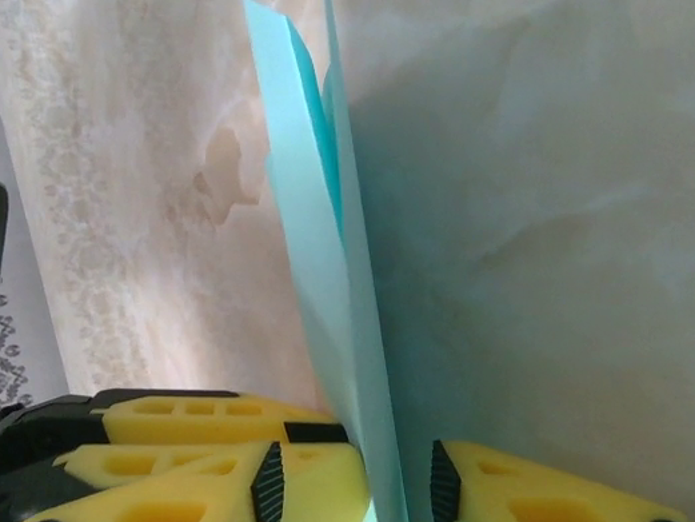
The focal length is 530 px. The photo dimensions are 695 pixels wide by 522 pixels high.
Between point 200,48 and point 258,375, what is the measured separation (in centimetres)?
10.7

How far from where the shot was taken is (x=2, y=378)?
0.598m

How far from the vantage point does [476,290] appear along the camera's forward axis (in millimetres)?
96

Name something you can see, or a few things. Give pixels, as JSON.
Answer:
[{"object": "paper plane", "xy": [308, 248]}]

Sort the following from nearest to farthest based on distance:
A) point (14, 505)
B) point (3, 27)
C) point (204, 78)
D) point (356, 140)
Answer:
point (14, 505) < point (356, 140) < point (204, 78) < point (3, 27)

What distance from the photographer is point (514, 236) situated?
0.087 m

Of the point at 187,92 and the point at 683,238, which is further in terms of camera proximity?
the point at 187,92

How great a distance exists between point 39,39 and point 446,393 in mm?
370

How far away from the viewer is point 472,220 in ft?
0.307

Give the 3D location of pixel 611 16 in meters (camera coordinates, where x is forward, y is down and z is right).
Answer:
(0.068, -0.032, 0.035)

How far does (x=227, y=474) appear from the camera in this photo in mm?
78

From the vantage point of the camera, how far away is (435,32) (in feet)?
0.301

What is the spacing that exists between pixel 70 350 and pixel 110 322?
0.218 meters

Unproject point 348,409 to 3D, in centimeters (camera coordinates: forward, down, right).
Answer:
(13.3, 3.8, 0.0)

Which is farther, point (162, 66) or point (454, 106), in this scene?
point (162, 66)

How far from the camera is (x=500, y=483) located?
0.071 metres

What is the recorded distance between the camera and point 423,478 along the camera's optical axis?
119mm
